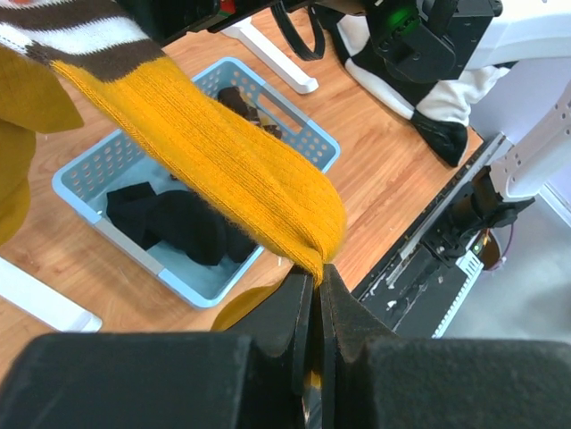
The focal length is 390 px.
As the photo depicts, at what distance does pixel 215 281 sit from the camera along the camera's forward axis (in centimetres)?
48.8

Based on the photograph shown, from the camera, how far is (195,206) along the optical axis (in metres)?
0.47

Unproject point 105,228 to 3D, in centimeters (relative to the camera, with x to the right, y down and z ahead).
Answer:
(-17.7, 1.4, 39.3)

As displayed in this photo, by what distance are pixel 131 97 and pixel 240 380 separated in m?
0.10

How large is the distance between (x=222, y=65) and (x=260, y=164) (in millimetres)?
449

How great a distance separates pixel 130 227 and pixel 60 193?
0.237 ft

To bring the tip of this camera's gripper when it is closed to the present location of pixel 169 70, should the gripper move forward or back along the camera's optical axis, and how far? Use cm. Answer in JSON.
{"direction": "back", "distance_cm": 2.9}

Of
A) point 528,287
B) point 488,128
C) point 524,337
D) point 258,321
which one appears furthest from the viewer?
point 488,128

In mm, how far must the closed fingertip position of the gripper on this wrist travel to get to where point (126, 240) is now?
300

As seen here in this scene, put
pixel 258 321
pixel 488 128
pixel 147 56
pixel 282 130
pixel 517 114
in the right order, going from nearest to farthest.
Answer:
pixel 258 321 < pixel 147 56 < pixel 282 130 < pixel 517 114 < pixel 488 128

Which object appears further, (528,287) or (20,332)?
(528,287)

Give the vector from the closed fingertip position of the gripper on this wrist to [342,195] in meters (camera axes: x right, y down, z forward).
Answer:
(0.081, -0.051, 0.466)

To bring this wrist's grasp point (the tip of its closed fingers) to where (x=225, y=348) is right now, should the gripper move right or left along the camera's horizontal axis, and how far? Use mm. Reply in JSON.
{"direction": "left", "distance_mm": 16}

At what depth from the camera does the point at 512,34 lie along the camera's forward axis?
0.25m

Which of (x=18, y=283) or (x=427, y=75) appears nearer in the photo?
(x=427, y=75)

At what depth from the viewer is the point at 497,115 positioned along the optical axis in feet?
2.74

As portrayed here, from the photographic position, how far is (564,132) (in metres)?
0.41

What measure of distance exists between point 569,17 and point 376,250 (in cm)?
39.7

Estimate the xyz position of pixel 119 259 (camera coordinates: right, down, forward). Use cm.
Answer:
(-19.3, 5.3, 46.6)

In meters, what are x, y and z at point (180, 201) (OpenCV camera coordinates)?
(-0.122, -0.015, 0.461)

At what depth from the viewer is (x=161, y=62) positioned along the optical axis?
120mm

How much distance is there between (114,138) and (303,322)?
41.6cm

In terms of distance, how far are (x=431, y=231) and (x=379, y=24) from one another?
1.557 feet

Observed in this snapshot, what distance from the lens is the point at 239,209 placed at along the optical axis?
0.411 ft

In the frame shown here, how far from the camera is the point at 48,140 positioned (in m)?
0.49

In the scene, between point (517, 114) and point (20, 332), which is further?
point (517, 114)

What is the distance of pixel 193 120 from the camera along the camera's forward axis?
121mm
